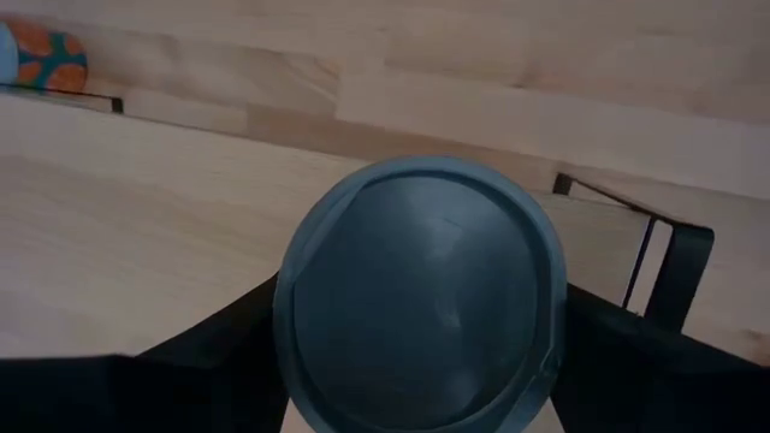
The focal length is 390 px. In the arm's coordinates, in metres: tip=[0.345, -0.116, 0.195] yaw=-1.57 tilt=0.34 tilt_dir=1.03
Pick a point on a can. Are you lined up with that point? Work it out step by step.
Can: at (420, 295)
Going straight down, the gripper lands at: (423, 287)
Offset right in the image ≈ 0.003 m
Offset up in the image ≈ 0.005 m, after correcting for the viewing angle (in raw pixels, the point is below the landing spot)
Image right, in the arm's axes = (cos(yaw), sin(yaw)) = (cos(-1.57), sin(-1.57)) = (0.001, -1.000)
Image up, in the arm's axes = (-sin(yaw), cos(yaw)) = (1.000, 0.001)
Move = offset right × image right + offset up × image up = 0.003 × (0.001, -1.000) + 0.005 × (1.000, 0.001) = (0.005, -0.003) m
Goal = tip + move = (0.345, -0.116) + (0.005, -0.003) = (0.350, -0.119) m
Length of the move = √(0.005² + (-0.003)²) = 0.006 m
Lined up (within 0.02 m)? 0.006 < 0.02, so yes
